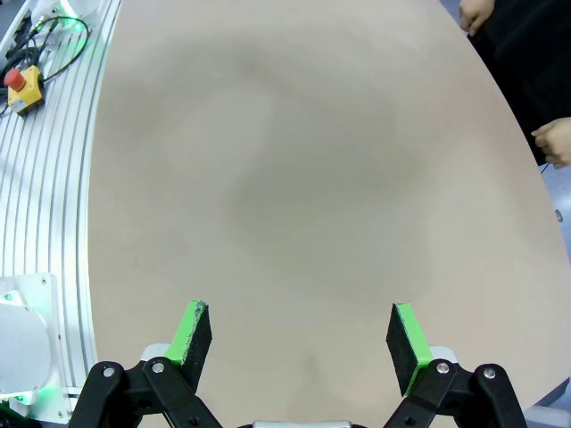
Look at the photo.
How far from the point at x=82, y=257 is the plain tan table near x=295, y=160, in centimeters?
About 36.5 centimeters.
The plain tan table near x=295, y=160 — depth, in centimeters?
34.4 centimeters, roughly.
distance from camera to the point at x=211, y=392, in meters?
Looks like 0.266 meters.
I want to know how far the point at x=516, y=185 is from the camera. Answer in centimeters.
Roughly 35.8 centimeters.
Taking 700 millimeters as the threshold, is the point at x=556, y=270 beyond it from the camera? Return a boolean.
false
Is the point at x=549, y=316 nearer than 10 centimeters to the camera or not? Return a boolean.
false
